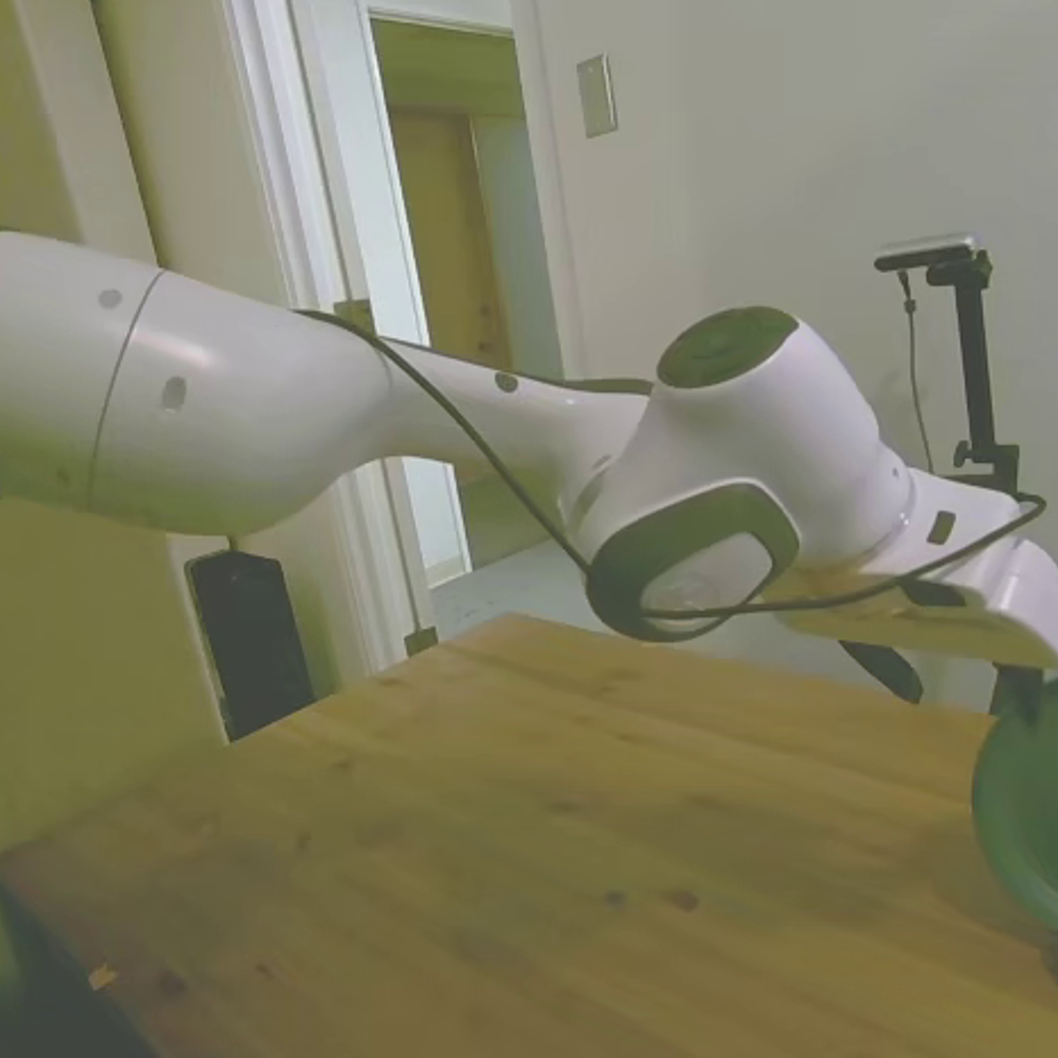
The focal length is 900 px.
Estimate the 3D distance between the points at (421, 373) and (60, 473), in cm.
17.6
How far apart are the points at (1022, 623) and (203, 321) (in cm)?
40.7
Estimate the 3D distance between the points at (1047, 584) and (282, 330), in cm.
39.4
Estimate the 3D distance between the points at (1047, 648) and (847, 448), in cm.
15.8
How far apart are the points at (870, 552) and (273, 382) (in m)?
0.297
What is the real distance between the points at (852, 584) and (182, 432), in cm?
32.7
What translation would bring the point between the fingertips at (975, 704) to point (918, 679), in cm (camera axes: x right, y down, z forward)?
-3.1, -1.2, 2.6
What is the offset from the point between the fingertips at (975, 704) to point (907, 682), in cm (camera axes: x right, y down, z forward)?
-4.2, -1.3, 1.6
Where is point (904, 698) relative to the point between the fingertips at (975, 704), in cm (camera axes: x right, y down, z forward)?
-4.2, -0.1, 2.0
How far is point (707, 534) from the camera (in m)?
0.426
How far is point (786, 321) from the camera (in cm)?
42.8
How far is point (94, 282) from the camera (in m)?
0.349
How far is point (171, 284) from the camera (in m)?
0.363
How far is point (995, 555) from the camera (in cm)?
45.2
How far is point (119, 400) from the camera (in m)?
0.338
